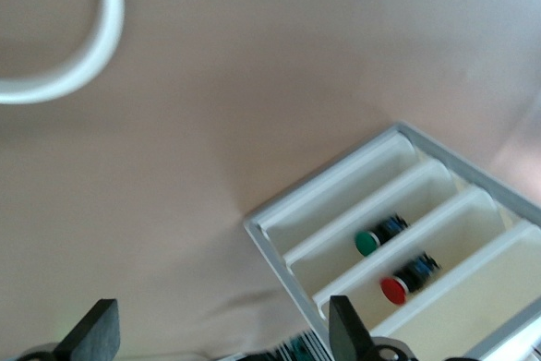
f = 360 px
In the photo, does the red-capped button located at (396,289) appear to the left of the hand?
no
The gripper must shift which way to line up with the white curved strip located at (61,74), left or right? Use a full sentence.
Compared with the jaws, the white curved strip located at (61,74) is off to the left.
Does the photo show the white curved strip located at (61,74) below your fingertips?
No.
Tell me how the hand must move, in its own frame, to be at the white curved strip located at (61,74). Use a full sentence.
The gripper should go 14 centimeters to the left, 13 centimeters up and 14 centimeters forward.
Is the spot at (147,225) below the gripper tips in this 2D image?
No.
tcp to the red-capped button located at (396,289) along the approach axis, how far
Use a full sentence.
Ignoring sideways offset, the red-capped button located at (396,289) is ahead of the fingertips along the gripper's pointing direction by 28 centimeters.
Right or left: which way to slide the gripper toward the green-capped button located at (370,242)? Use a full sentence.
To center on the green-capped button located at (370,242), the arm must translate right.
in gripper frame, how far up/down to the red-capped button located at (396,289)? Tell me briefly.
Move the gripper 11 centimeters down.
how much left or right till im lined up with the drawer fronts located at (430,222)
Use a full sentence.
The TCP must translate sideways to align with the drawer fronts located at (430,222), by 23 centimeters to the right.
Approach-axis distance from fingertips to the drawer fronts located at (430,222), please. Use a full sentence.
Looking down the gripper's axis, the fingertips are behind the drawer fronts located at (430,222) by 27 centimeters.
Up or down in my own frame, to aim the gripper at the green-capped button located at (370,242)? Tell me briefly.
It's down.
